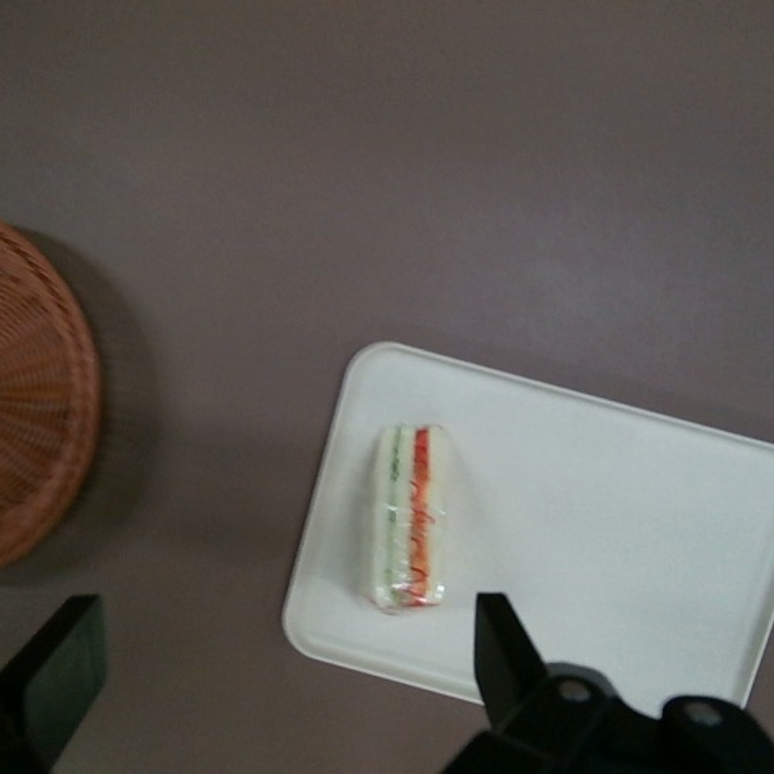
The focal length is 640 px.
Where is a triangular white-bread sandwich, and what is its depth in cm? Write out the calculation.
Position in the image: (406, 516)
Edges: (405, 608), (409, 428)
Size in the image = √((409 − 405)² + (608 − 428)²) = 180 px
True size ≈ 13.7 cm
Depth = focal length × true size ÷ size in the image = 640 × 13.7 ÷ 180 = 48.7 cm
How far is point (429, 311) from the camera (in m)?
0.501
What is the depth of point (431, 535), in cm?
48.6
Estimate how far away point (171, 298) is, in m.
0.510
